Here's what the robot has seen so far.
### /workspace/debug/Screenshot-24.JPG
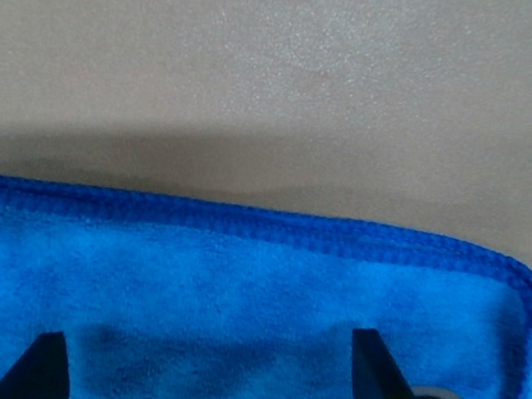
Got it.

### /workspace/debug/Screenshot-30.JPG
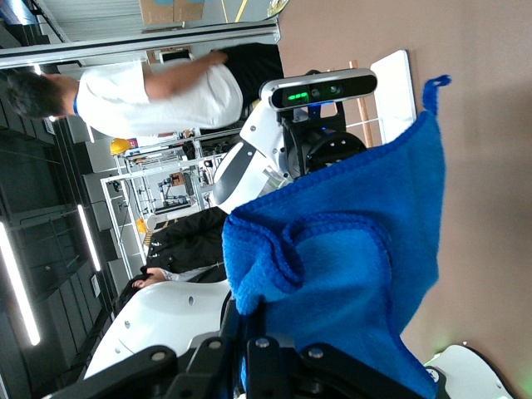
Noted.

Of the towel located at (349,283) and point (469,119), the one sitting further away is point (469,119).
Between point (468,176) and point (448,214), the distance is 9.3 centimetres.
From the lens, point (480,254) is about 56.5 centimetres away.
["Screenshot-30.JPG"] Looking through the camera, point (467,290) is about 60.9 centimetres away.
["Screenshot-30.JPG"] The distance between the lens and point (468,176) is 54.7 centimetres.
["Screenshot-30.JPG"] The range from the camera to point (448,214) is 61.0 centimetres.
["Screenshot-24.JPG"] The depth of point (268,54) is 13.7 centimetres.
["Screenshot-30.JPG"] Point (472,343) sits 62.9 centimetres from the camera.
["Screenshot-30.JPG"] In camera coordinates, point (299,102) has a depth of 30.1 centimetres.
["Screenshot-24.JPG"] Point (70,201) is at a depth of 14.0 centimetres.
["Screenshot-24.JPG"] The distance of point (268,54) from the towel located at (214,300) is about 7.4 centimetres.
